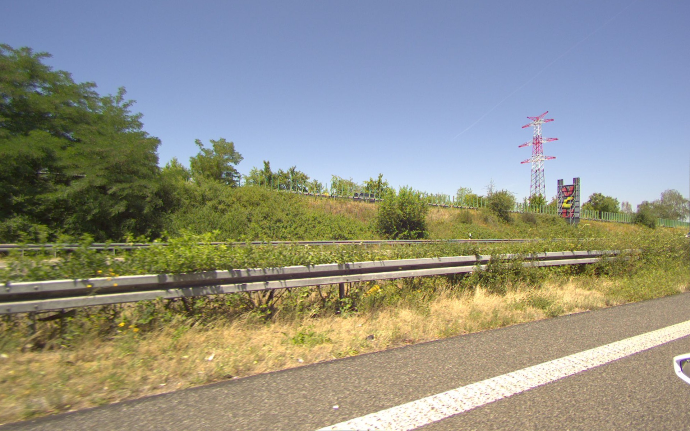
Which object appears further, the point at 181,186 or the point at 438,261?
the point at 181,186

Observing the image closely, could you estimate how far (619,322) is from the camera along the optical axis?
531cm

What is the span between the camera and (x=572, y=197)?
4888 centimetres

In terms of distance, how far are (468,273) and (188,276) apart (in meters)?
5.00

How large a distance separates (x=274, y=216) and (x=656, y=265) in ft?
79.7

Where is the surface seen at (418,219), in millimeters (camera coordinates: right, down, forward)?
(6861, 185, 34354)

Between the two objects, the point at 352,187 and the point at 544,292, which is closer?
the point at 544,292

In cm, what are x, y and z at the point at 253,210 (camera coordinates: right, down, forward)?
(-775, -59, 2900)

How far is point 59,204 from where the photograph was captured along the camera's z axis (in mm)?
20722

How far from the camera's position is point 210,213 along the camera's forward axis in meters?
25.9

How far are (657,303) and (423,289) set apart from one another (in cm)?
446

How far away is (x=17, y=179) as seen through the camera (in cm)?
1954

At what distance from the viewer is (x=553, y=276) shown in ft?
28.0

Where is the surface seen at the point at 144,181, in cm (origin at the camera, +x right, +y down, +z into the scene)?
(-1275, -224, 2224)

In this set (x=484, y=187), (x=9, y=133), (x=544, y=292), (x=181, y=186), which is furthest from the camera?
(x=484, y=187)

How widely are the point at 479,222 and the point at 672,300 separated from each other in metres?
36.3

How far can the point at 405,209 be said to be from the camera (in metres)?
32.5

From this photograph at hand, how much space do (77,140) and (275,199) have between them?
15.3 metres

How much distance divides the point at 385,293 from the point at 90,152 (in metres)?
24.2

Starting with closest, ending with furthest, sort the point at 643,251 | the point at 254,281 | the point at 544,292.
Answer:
1. the point at 254,281
2. the point at 544,292
3. the point at 643,251

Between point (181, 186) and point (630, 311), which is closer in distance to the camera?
point (630, 311)

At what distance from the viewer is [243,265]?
509 cm

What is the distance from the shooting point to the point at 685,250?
1185 centimetres
